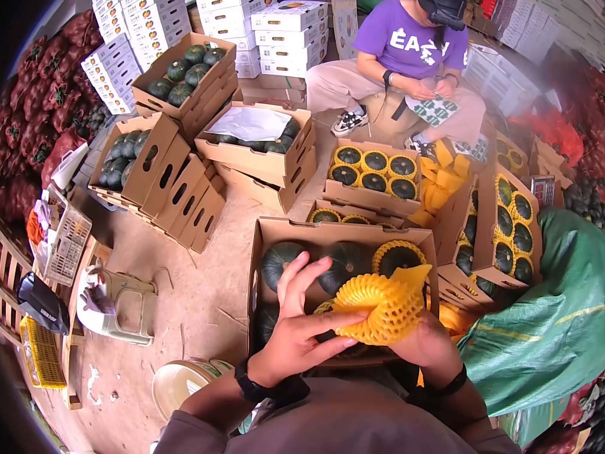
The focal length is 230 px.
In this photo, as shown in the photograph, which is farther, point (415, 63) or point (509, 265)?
point (415, 63)

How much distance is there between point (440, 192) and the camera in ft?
2.548

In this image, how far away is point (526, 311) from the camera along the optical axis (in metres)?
0.341

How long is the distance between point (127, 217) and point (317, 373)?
42.82 inches

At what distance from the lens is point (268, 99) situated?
1.218 meters

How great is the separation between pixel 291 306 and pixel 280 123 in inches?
25.79

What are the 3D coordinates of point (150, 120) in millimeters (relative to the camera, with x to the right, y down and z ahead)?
(-464, -305, 529)

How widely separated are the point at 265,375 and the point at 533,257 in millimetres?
764

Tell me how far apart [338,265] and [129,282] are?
0.799 m

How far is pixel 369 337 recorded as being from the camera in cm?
20.1

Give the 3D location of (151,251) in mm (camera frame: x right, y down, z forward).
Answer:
(-686, 112, 884)

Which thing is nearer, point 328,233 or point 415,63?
point 328,233

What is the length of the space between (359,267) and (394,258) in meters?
0.074

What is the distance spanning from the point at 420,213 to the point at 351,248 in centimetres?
56.7

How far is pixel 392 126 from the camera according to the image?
39.23 inches

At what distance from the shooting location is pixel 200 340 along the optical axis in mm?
734

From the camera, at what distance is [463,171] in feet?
2.732

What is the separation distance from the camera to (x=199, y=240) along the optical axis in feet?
2.793

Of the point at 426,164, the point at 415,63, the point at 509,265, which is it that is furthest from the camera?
the point at 426,164

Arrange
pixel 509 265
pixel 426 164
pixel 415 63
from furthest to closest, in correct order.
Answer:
pixel 426 164, pixel 415 63, pixel 509 265

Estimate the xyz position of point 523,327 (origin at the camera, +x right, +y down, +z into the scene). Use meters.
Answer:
(0.543, 0.265, 0.338)

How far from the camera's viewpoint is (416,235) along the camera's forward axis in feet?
1.385
